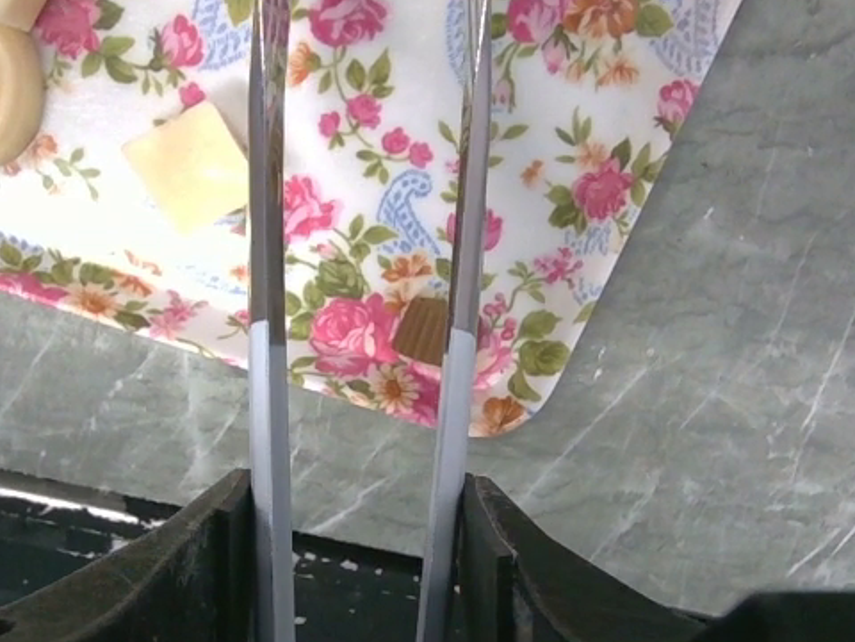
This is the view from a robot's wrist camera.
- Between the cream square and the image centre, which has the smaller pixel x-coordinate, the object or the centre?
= the object
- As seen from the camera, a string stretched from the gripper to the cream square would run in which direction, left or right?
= left
